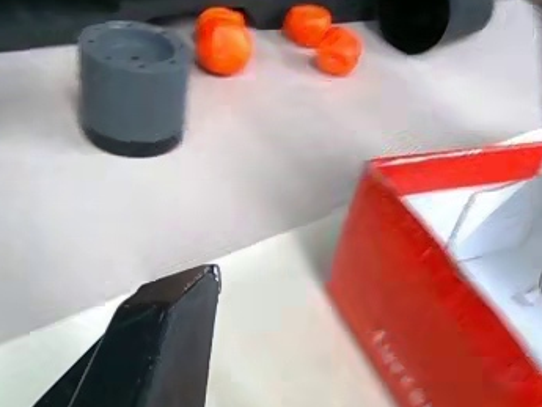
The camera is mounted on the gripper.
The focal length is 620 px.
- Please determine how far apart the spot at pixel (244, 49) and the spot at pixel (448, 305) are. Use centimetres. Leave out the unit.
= 31.0
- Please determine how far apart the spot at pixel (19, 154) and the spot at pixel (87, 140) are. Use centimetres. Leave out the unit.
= 4.0
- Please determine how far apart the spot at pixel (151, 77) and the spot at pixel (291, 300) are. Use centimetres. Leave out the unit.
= 16.2
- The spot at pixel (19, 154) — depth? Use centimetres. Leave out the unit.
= 37.6
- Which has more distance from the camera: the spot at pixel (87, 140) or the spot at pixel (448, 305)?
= spot at pixel (87, 140)
